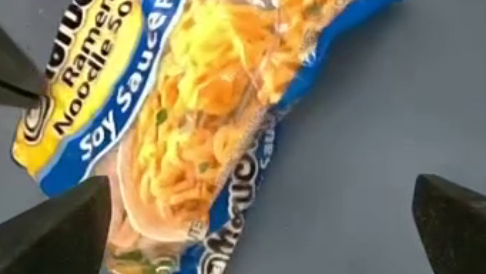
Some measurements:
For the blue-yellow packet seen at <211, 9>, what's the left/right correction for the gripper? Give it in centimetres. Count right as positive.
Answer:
-1.6
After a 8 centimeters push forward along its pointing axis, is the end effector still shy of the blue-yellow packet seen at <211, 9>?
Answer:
No
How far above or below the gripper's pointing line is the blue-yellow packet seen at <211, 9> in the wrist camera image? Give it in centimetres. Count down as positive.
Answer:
-3.7
